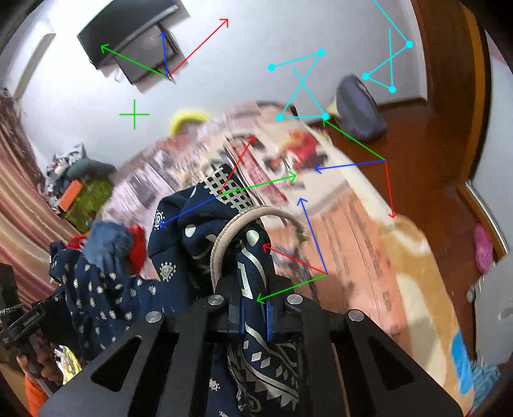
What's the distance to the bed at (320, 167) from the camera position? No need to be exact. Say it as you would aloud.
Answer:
forty-two centimetres
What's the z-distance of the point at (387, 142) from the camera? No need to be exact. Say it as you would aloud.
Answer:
one hundred two centimetres
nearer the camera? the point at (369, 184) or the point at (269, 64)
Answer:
the point at (369, 184)
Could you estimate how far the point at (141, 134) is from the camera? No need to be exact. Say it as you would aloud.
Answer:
one hundred thirty-three centimetres
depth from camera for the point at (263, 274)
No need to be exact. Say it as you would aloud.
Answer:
nine centimetres
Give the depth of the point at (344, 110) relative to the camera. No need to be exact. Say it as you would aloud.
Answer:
one hundred eight centimetres
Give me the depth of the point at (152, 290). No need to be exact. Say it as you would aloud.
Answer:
nineteen centimetres
